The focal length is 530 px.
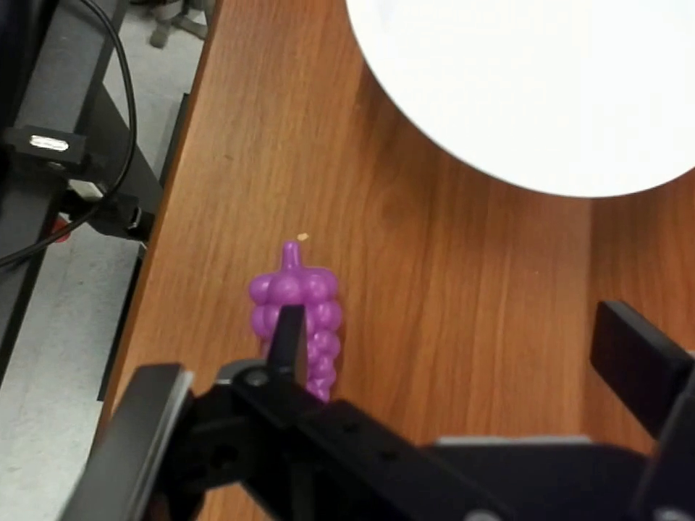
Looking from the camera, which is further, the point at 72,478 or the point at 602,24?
the point at 72,478

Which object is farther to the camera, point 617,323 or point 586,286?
point 586,286

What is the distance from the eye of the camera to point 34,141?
0.907 feet

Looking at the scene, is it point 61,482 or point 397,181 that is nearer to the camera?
point 397,181

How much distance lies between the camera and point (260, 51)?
0.305 m

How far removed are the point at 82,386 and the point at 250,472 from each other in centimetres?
88.5

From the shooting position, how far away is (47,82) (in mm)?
329

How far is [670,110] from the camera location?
0.276 m

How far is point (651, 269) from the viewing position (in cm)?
30.7

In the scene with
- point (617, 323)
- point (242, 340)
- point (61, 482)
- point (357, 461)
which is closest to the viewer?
point (357, 461)

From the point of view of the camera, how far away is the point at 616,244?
30.8cm

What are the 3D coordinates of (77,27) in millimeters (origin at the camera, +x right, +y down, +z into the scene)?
(-170, -147, 340)

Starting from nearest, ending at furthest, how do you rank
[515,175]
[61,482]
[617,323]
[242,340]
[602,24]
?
[617,323] < [515,175] < [242,340] < [602,24] < [61,482]

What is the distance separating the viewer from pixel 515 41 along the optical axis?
1.029 feet

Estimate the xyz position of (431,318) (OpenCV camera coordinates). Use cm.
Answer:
(4.4, 3.1, 28.1)

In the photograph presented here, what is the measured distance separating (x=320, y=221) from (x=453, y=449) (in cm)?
20.1

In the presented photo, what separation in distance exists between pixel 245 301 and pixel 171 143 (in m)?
0.891

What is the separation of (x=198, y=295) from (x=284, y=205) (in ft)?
0.211

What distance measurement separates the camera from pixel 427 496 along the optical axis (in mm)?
72

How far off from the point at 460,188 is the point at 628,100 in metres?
0.104

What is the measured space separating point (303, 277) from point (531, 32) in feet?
0.688

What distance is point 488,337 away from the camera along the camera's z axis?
0.930 ft

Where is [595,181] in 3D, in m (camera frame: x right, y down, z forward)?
(0.110, -0.035, 0.234)
